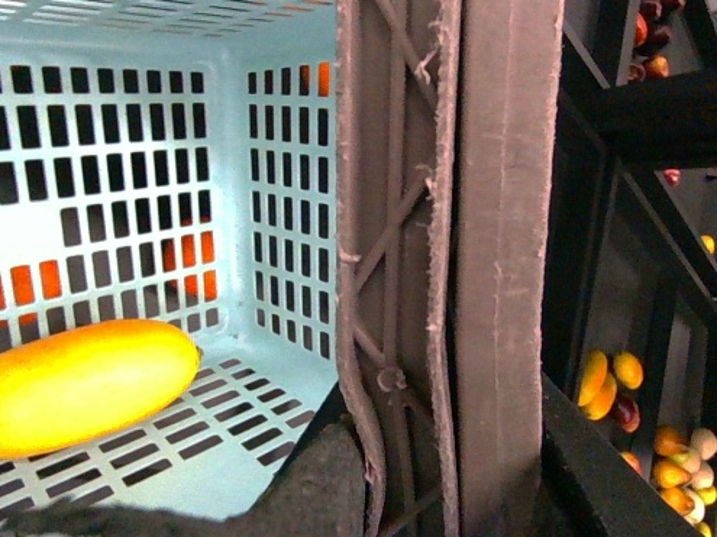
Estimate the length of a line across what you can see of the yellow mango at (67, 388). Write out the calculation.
Real span ~ 5.7 cm
Edges: (50, 335), (85, 441)
Span in pixels = sqrt((85 - 50)**2 + (441 - 335)**2) = 112 px
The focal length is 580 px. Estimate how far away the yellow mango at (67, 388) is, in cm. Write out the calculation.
Distance from the camera = focal length * real span / span in pixels = 580 * 5.7 / 112 = 29.5 cm
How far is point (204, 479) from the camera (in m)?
0.28
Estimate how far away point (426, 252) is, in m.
0.08
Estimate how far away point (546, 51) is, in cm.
7.0
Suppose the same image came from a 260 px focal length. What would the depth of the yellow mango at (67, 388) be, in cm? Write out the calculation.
Distance from the camera = focal length * real span / span in pixels = 260 * 5.7 / 112 = 13.2 cm
